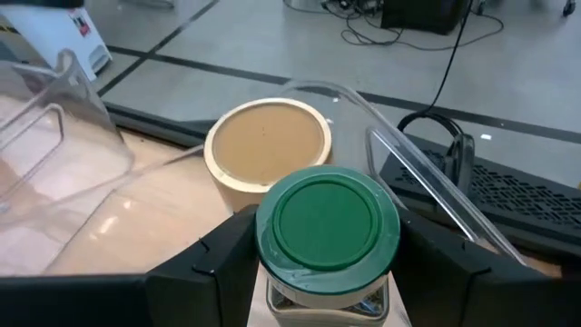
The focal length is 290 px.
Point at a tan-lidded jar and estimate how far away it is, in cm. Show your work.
Location: (269, 137)
Endpoints: (211, 176), (319, 113)
Size in pixels = sqrt((319 - 211)**2 + (176 - 113)**2) = 125 px
True size ~ 5.6 cm
Distance = focal length * true size / size in pixels = 290 * 5.6 / 125 = 13.0 cm
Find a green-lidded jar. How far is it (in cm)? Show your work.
Location: (328, 219)
Endpoints: (328, 165), (328, 308)
Size in pixels = 308 - 165 = 143 px
True size ~ 4.2 cm
Distance = focal length * true size / size in pixels = 290 * 4.2 / 143 = 8.5 cm
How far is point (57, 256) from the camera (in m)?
0.233
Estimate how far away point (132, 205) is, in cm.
25.7
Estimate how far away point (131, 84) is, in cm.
187.4
